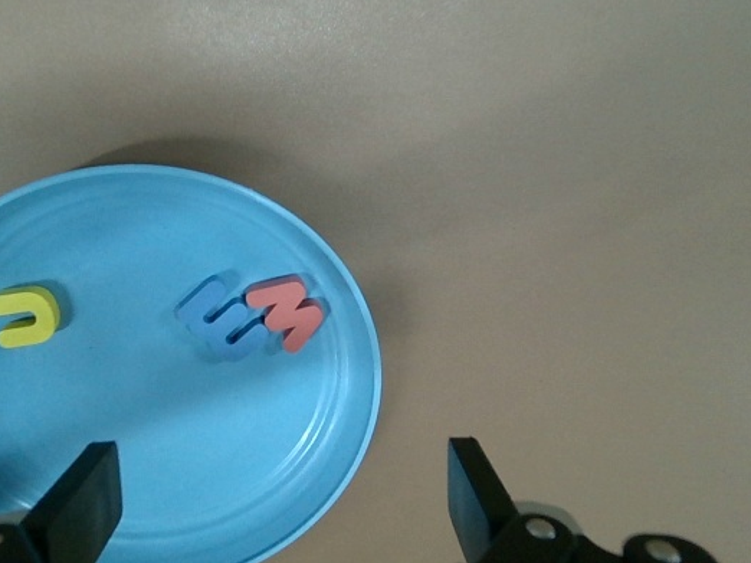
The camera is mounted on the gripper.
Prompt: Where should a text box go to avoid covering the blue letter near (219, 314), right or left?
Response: right

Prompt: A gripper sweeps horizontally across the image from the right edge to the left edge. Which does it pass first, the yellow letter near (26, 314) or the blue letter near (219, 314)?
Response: the blue letter

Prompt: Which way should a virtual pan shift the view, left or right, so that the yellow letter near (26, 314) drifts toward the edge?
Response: right

